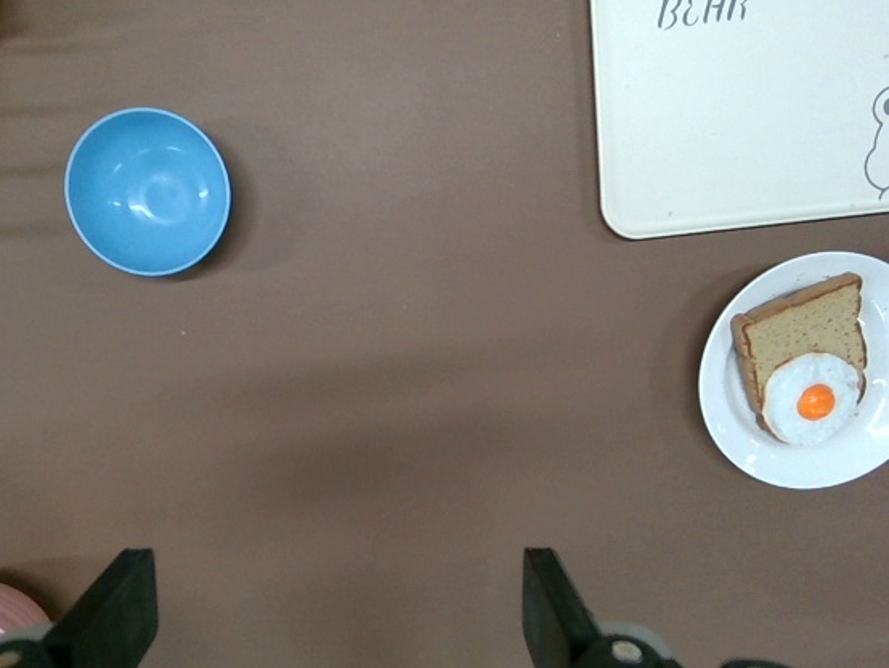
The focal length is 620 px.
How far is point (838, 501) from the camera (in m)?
0.617
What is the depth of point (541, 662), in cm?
13.0
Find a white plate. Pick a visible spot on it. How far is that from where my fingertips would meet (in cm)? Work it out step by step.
Where the fingertips would meet: at (341, 561), depth ≈ 16.4 cm
White plate: at (833, 463), depth ≈ 59.7 cm
Ahead = object depth - fingertip depth = 59.7 - 16.4 = 43.3 cm
Right of the fingertips ≈ 44.9 cm
Down from the fingertips ≈ 7.0 cm
Distance = √(ahead² + right² + down²) = √(43.3² + 44.9² + 7.0²) = 62.8 cm
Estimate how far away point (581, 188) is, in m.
0.561
